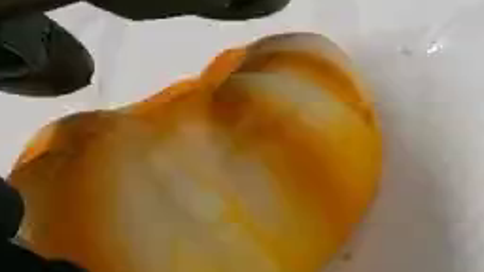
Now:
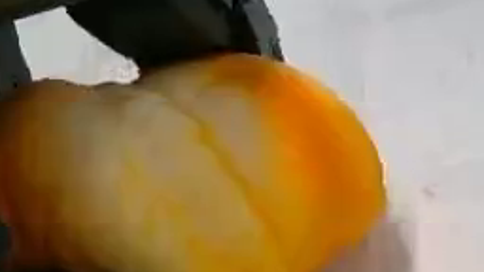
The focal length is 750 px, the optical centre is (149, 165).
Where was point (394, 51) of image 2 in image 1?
out of view
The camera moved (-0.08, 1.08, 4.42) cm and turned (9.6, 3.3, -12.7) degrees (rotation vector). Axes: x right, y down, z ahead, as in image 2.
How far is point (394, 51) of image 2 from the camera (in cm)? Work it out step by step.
Same point in image 1: out of view, so can't triangulate
Depth ~ 21.1 cm
